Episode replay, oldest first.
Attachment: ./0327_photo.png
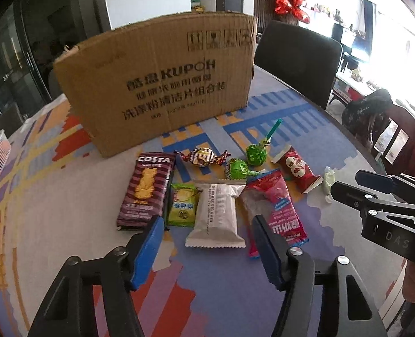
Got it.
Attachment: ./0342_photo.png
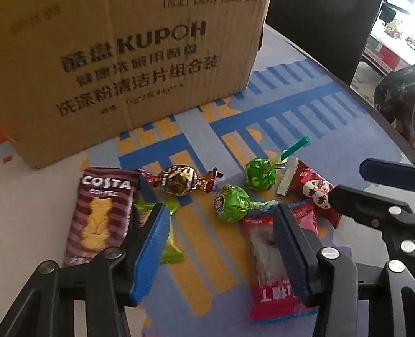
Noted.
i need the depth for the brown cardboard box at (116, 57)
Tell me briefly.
Approximately 0.134 m.
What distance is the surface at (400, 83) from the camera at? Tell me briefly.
The surface at (400, 83) sits about 0.365 m away.
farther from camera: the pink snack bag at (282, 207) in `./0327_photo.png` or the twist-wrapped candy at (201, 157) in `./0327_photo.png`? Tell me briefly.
I think the twist-wrapped candy.
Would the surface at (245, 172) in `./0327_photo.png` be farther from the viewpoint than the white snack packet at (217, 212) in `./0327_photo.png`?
Yes
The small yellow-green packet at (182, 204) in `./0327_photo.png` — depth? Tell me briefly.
It's 0.155 m away.
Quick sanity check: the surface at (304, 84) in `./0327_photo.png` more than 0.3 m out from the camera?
Yes
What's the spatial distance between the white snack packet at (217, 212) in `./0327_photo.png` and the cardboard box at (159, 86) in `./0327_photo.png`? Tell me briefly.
Best guess: 0.143 m.
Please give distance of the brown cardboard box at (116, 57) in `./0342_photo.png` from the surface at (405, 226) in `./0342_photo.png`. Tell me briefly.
Approximately 0.189 m.
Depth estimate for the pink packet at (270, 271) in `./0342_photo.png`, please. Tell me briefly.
Its depth is about 0.135 m.
